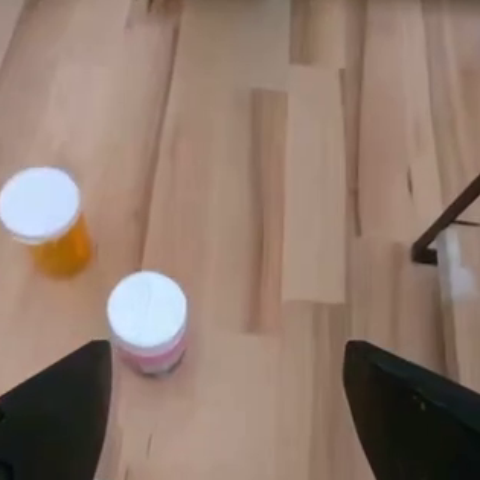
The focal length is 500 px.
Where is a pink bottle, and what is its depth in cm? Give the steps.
Location: (150, 319)
Endpoints: (108, 323), (186, 323)
Span in pixels = 186 − 108 = 78 px
Actual span ≈ 3.7 cm
Distance from the camera = focal length × actual span ÷ span in pixels = 500 × 3.7 ÷ 78 = 23.7 cm
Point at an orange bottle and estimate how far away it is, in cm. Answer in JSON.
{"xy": [41, 217], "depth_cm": 26.9}
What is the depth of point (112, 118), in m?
0.380
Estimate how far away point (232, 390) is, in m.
0.298
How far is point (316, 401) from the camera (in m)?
0.296
